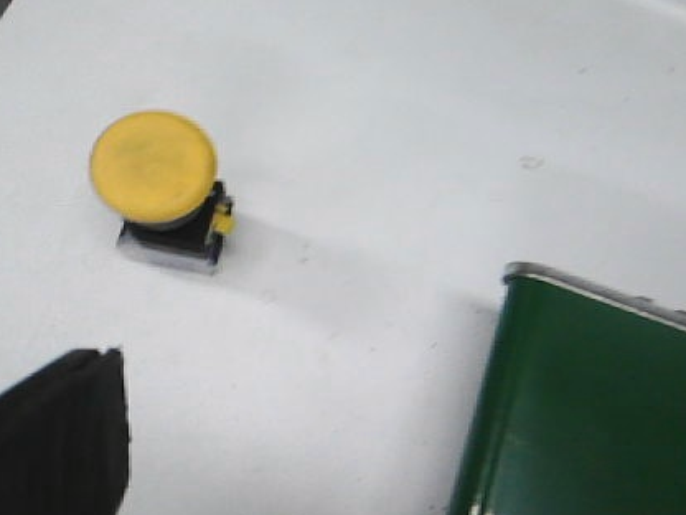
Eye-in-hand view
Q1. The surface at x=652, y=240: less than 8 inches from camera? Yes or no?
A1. no

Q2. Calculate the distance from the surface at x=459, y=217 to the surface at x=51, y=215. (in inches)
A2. 6.3

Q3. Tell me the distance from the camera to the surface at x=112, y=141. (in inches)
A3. 10.1

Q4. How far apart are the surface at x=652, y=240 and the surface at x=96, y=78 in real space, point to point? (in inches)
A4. 9.5

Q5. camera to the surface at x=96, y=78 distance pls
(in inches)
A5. 13.5

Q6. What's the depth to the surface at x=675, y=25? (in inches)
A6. 14.5

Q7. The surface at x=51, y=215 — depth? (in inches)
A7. 12.7

